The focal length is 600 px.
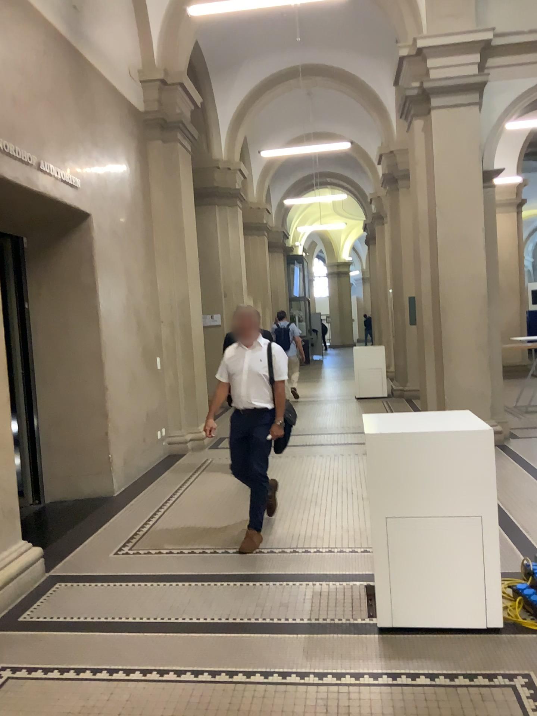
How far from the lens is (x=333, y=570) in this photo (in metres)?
3.73

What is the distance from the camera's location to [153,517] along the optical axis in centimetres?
494

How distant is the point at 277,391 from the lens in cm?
434

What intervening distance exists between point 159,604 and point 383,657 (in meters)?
1.32

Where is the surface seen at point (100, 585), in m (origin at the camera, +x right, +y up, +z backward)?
(-1.04, -1.41, -3.73)

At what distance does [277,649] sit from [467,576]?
0.98 meters

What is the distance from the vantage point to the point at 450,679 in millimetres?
2566

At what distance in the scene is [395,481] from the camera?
292 cm

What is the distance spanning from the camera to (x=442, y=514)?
2.90m

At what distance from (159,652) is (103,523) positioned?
85.4 inches

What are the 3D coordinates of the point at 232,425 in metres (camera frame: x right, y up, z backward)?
(-0.27, -0.50, -4.44)

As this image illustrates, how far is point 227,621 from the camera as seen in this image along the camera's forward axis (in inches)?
124

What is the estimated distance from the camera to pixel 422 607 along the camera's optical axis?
294 cm

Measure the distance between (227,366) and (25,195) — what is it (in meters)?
2.01

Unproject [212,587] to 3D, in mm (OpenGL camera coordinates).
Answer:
(-333, -1376, -3595)

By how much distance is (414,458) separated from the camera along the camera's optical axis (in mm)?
2913

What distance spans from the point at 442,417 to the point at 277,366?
4.69ft

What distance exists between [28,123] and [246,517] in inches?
134
